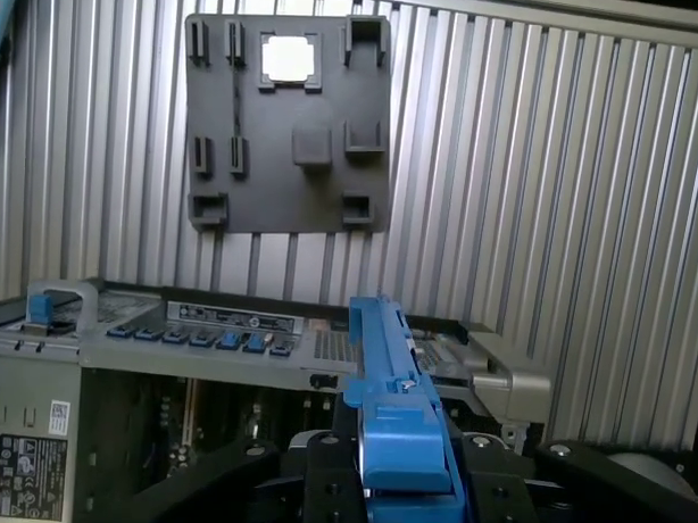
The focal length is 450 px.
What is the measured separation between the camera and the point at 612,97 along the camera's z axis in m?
0.493

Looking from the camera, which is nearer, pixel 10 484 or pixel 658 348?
pixel 10 484

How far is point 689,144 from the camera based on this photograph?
0.499 meters

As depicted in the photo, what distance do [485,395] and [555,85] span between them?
1.160 feet

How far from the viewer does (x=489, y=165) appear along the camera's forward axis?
1.606 feet

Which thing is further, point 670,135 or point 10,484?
point 670,135

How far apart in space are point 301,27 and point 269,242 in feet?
0.720

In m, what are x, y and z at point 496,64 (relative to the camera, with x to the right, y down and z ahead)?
(0.158, -0.212, 0.485)

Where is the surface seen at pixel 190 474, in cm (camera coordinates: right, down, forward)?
(-3.5, 4.7, 9.7)

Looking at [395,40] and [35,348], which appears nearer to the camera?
[35,348]

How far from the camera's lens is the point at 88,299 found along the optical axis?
34.3cm

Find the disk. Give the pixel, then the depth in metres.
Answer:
(385,367), 0.157 metres

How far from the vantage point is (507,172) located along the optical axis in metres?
0.491

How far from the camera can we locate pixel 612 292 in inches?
19.89

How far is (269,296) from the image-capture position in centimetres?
48.0

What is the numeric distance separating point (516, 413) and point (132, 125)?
44.7 cm

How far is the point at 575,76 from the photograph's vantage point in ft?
1.617

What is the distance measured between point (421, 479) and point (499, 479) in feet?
0.057
